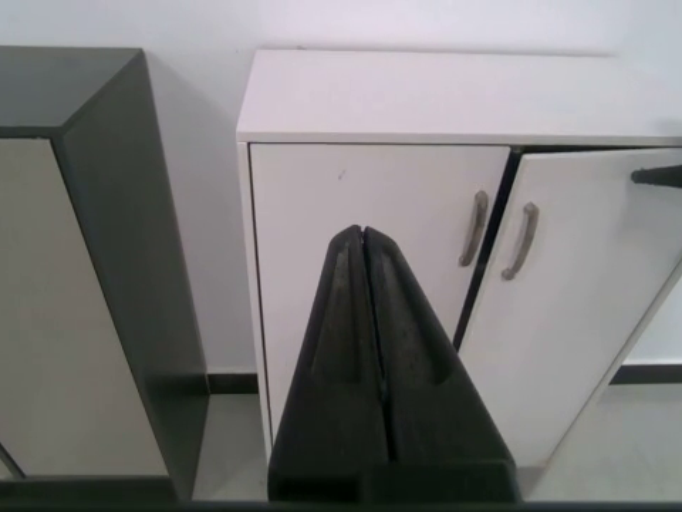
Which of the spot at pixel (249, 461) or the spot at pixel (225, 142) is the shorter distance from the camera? the spot at pixel (225, 142)
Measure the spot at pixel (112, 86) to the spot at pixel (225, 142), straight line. 0.210 metres
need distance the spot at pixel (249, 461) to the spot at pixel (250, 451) 0.021 metres
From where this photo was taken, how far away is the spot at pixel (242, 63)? 0.638 metres
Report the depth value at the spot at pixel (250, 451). 0.990 metres
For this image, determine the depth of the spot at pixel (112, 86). 0.512 metres
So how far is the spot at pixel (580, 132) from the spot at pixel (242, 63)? 0.431 metres
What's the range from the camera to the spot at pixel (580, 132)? 0.442 metres
